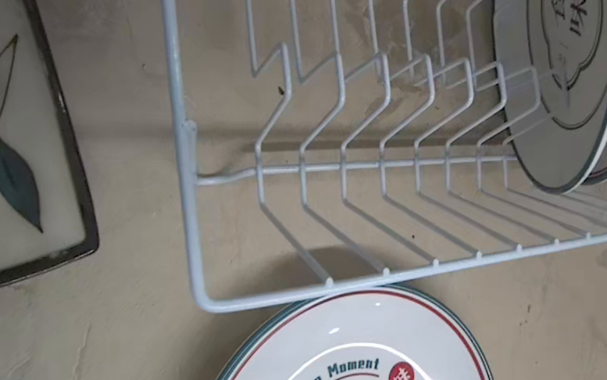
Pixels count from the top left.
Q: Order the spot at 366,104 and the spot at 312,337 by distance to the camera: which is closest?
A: The spot at 312,337.
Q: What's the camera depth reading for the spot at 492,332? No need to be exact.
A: 36 cm.
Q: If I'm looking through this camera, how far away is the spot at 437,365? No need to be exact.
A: 33 cm.
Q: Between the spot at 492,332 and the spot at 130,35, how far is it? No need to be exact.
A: 29 cm.
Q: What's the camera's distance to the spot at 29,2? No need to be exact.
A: 26 cm.
